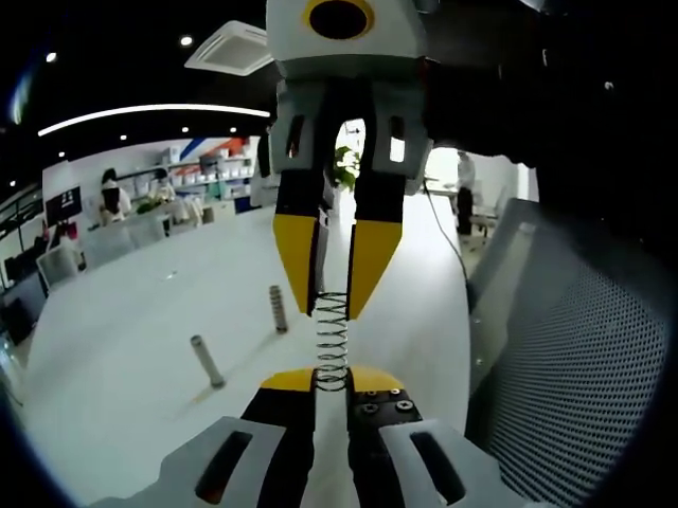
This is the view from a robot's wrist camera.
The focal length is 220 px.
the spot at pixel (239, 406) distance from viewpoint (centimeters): 15.1
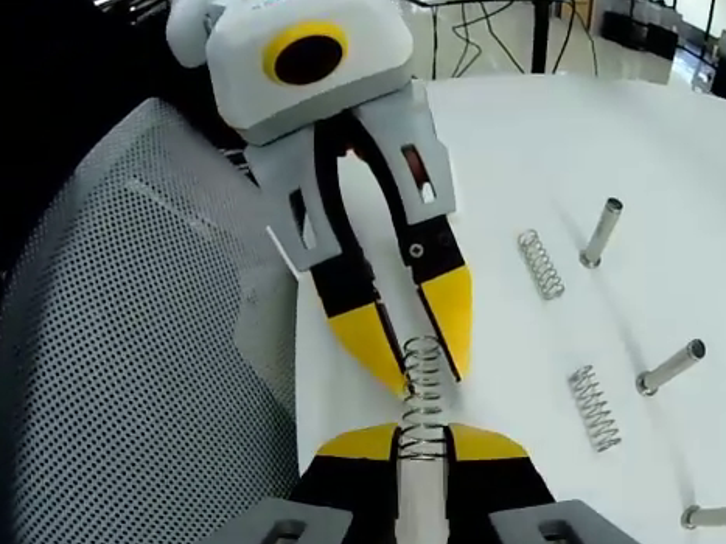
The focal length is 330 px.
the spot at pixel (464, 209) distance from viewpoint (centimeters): 25.9
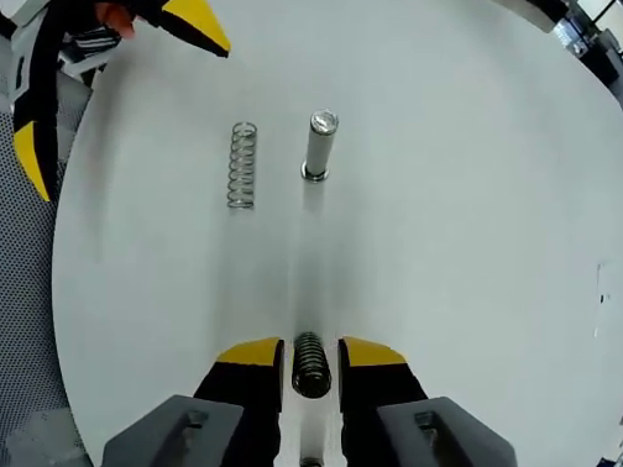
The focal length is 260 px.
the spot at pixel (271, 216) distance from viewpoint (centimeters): 15.2
